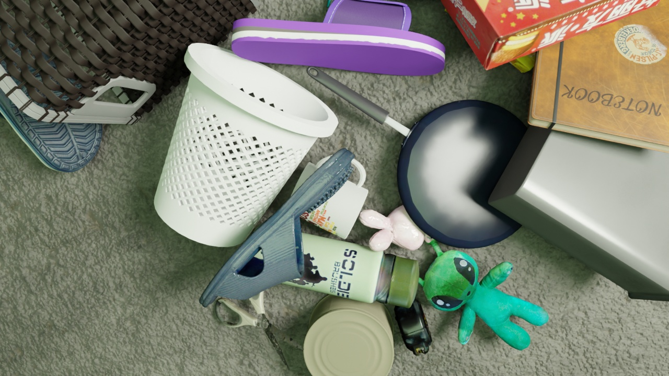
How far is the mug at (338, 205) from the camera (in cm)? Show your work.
Opposite edges: (353, 158), (319, 227)
True size across the line of sight ≈ 10.5 cm
Apparent size = √((353 − 319)² + (227 − 158)²) = 77 px
Focal length ≈ 480 px
Distance from the camera = focal length × true size / apparent size = 480 × 10.5 / 77 = 65.5 cm
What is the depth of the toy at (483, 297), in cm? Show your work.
Opposite edges: (418, 280), (548, 319)
True size across the line of sight ≈ 18.8 cm
Apparent size = √((548 − 418)² + (319 − 280)²) = 136 px
Distance from the camera = focal length × true size / apparent size = 480 × 18.8 / 136 = 66.4 cm
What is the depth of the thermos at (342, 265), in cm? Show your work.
Opposite edges: (304, 260), (417, 286)
True size across the line of sight ≈ 16.1 cm
Apparent size = √((417 − 304)² + (286 − 260)²) = 116 px
Distance from the camera = focal length × true size / apparent size = 480 × 16.1 / 116 = 66.6 cm
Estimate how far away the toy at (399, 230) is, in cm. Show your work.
Opposite edges: (368, 245), (431, 238)
True size across the line of sight ≈ 8.6 cm
Apparent size = √((431 − 368)² + (245 − 238)²) = 63 px
Distance from the camera = focal length × true size / apparent size = 480 × 8.6 / 63 = 65.5 cm
